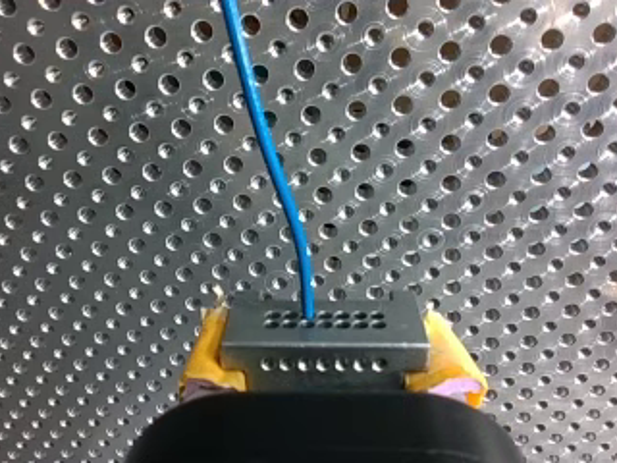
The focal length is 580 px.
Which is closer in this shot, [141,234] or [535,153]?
[535,153]

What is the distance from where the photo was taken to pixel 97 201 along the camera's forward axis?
0.956 ft

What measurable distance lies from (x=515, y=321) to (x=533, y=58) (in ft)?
0.457

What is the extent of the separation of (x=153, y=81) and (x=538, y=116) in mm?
168

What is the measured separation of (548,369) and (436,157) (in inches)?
5.84

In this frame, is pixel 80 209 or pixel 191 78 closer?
pixel 191 78

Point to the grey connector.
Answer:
(324,330)

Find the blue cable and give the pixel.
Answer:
[278,164]

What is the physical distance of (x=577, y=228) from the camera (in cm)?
27.8

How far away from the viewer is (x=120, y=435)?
385mm

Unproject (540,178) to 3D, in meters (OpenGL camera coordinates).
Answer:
(0.108, 0.025, -0.269)

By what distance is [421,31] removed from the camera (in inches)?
9.49

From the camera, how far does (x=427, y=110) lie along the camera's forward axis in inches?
10.00

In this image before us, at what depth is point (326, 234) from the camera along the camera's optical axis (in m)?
0.293

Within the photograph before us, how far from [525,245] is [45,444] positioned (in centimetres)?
33.8

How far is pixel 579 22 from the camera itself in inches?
9.09

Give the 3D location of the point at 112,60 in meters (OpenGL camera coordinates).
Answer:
(-0.084, 0.073, -0.254)

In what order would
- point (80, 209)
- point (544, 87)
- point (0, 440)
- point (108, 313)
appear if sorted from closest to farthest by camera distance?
point (544, 87), point (80, 209), point (108, 313), point (0, 440)

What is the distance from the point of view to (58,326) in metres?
0.337
